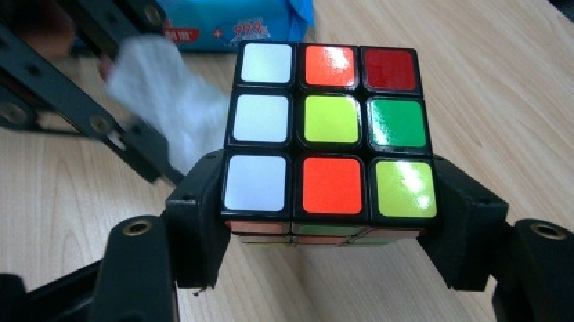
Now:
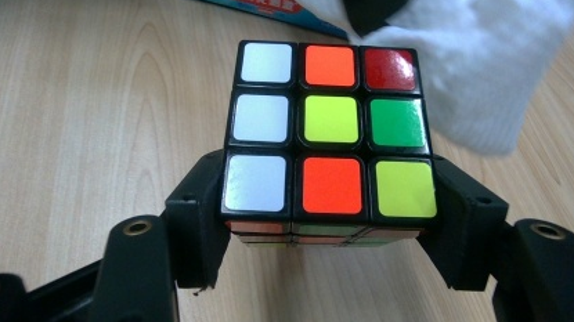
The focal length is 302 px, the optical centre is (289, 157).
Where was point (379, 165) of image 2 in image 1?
moved
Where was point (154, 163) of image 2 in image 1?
[77, 222]
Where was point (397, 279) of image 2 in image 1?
[332, 278]
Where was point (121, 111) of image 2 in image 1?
[36, 177]
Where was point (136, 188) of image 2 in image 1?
[61, 251]
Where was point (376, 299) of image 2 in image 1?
[314, 302]
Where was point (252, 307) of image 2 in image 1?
out of view
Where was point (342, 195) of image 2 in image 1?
moved
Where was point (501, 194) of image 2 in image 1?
hidden
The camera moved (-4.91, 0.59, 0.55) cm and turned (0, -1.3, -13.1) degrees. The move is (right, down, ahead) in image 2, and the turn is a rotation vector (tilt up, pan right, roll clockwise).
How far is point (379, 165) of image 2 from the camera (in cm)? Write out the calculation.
Same point in image 1: it moved, so can't triangulate
Depth ≈ 7.1 cm
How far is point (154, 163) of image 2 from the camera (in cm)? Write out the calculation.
Same point in image 1: (77, 222)
Lens distortion: small
With the camera's turn undone = (77, 222) rotated by (0, 1.3, 13.1) degrees = (78, 173)
Disparity in x = 78 - 154 = -76 px
Pixels from centre = 78 - 289 = -211 px
Depth = (focal length × move right - pixels from centre × move ahead) / disparity = (302 × (-4.91) - (-211) × 0.55) / (-76) = (-1482.82 - (-116.05)) / (-76) = -1366.77 / (-76) = 18.0 cm
